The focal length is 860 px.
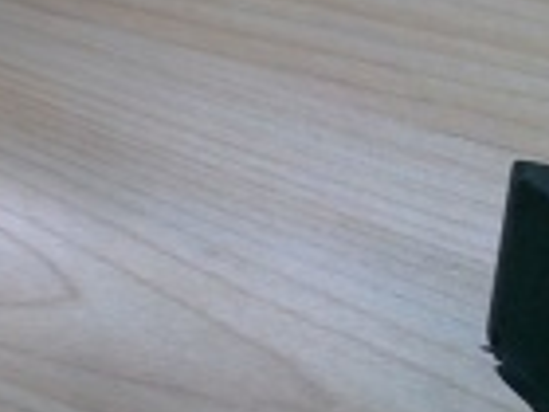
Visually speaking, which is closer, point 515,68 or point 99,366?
point 99,366

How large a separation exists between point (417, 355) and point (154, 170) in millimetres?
50

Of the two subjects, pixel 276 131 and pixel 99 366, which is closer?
pixel 99 366

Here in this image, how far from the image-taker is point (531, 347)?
0.299 ft

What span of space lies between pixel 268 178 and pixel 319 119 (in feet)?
0.05

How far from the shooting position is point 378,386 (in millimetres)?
128

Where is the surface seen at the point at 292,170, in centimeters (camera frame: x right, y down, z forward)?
(0.2, -0.6, 14.7)

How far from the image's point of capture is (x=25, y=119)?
14.6 centimetres

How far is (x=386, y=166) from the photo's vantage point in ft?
0.49

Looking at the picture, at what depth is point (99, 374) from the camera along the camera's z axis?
0.405 ft

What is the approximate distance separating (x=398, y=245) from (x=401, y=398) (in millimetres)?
25

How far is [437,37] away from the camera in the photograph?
0.17m

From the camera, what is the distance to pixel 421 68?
0.533 feet

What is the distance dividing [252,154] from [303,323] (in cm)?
3.1

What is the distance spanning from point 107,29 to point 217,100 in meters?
0.03

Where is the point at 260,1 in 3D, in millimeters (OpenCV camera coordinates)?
(-3, -40, 168)

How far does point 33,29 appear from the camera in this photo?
15.8 cm

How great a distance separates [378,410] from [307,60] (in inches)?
2.58

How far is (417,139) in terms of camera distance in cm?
15.3

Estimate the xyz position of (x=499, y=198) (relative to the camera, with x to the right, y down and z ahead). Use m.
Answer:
(0.035, -0.002, 0.149)
